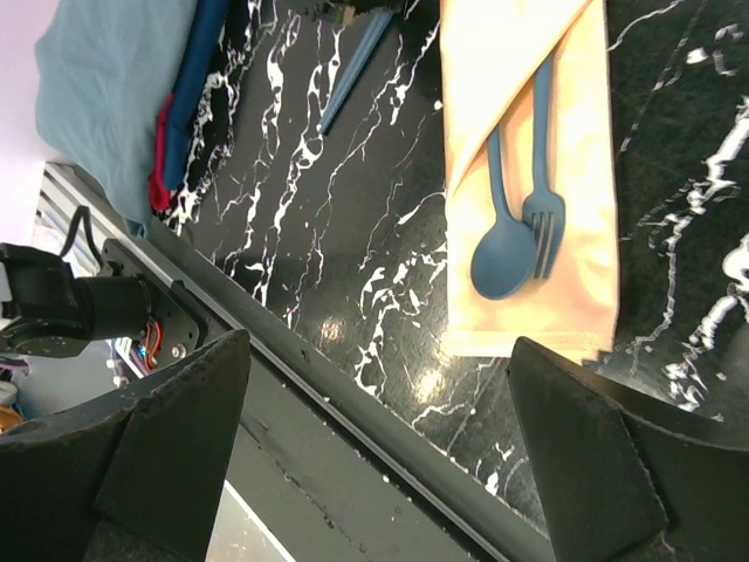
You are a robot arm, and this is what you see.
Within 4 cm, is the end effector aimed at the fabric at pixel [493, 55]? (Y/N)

N.

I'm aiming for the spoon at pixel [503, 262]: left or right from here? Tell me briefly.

Right!

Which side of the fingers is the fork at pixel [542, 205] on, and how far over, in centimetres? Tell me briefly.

Best guess: 8.9 cm right.

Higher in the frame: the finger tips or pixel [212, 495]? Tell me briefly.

The finger tips are higher in the frame.

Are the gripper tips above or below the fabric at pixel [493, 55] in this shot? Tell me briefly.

The gripper tips appear below the fabric at pixel [493, 55] in the shot.

